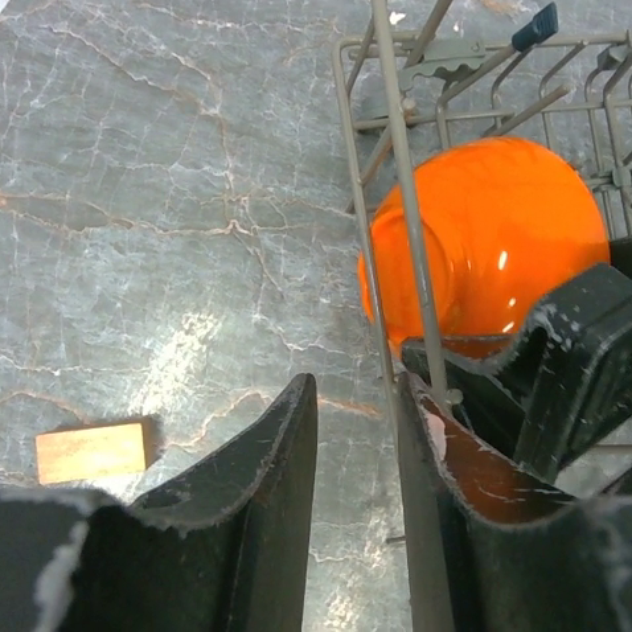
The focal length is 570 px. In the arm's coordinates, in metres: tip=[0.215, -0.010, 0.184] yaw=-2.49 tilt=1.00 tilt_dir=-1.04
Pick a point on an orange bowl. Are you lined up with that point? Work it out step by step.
Orange bowl: pixel (516, 232)
Spot straight below the gripper: (301, 383)
Offset right in the picture ≈ 0.071 m
Offset up in the picture ≈ 0.057 m
Picture right, in the arm's axes = (cos(yaw), sin(yaw)) = (cos(-2.49), sin(-2.49)) = (-0.795, -0.606)
Picture up, in the arm's axes = (-sin(yaw), cos(yaw)) = (0.606, -0.795)
Move = offset right * picture right + offset up * picture up = 0.071 * (-0.795, -0.606) + 0.057 * (0.606, -0.795) = (-0.022, -0.088) m
New position = tip + move = (0.215, -0.010) + (-0.022, -0.088) = (0.193, -0.098) m
Length of the move = sqrt((-0.022)^2 + (-0.088)^2) = 0.091 m
Lined up (within 0.02 m)? 0.091 >= 0.02, so no
